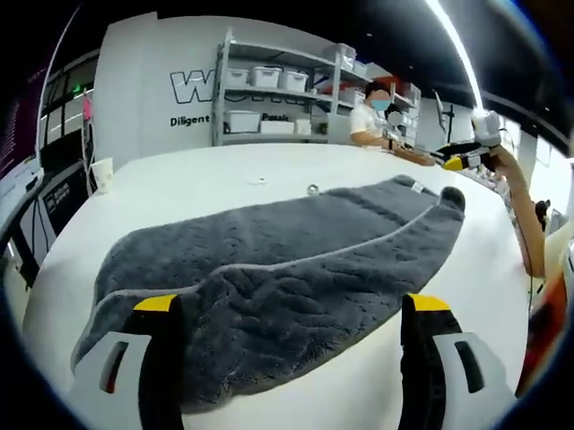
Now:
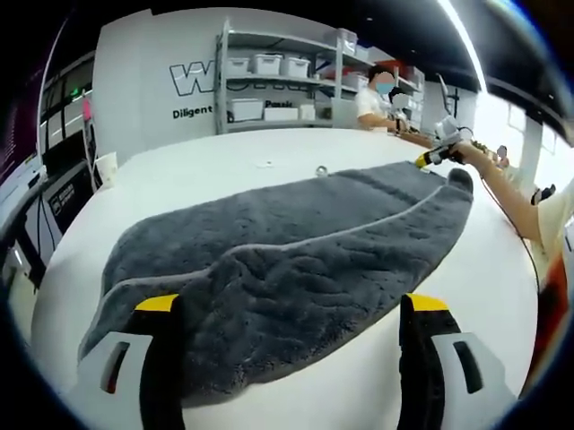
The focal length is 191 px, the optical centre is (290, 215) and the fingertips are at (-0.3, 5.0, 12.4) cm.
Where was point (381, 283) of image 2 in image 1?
[364, 305]
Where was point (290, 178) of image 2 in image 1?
[281, 197]
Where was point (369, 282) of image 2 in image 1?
[352, 304]
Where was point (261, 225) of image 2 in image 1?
[249, 245]
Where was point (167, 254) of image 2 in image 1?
[158, 268]
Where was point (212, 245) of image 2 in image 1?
[201, 261]
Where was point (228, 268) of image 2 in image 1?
[216, 286]
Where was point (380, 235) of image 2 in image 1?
[366, 256]
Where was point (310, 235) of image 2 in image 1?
[297, 256]
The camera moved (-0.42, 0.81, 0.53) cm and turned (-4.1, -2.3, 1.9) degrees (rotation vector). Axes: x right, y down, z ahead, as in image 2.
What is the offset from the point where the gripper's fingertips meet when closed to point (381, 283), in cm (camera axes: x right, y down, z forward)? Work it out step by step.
Match in image 1: (364, 305)
Lens distortion: too large to triangulate
Depth ≈ 13.8 cm
Right of the camera ≈ 7.5 cm
Down from the camera ≈ 5.7 cm
From the fingertips = (right, down, depth) − fingertips = (7.5, 5.7, 13.8) − (-0.3, 5.0, 12.4) = (7.8, 0.7, 1.4) cm
Between the fingers? no
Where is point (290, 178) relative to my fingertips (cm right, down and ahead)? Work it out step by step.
Match in image 1: (281, 197)
Lens distortion: small
With the camera's turn undone = (281, 197) rotated by (4.1, 2.3, -1.9) degrees = (288, 183)
Shift in y = 183 − 178 = 5 px, too small to triangulate
Depth ≈ 33.6 cm
Right of the camera = (x − centre x) × depth ÷ focal length = (290 − 290) × 33.6 ÷ 191 = 0.0 cm
Down from the camera = (y − centre y) × depth ÷ focal length = (178 − 215) × 33.6 ÷ 191 = -6.5 cm
From the fingertips = (right, down, depth) − fingertips = (0.0, -6.5, 33.6) − (-0.3, 5.0, 12.4) = (0.3, -11.5, 21.2) cm
Between the fingers? no
